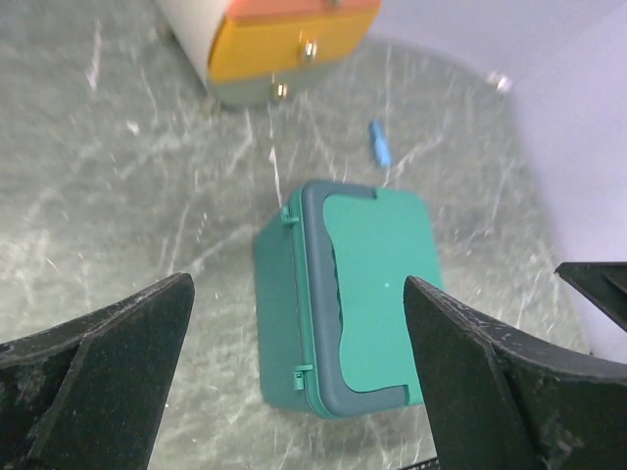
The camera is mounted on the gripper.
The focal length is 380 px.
### Looking at this photo, is the surface at (426, 286) or the surface at (538, 446) farther from where the picture was taken?
surface at (426, 286)

### Looking at this photo, is the surface at (57, 397) or the surface at (75, 235) farther from where the picture was taken?
surface at (75, 235)

### Looking at this photo, is the surface at (216, 387) or the surface at (459, 169) farther from where the picture was taken?
surface at (459, 169)

### how far away is the surface at (579, 104) from the camera in this shot
Answer in millimeters.
797

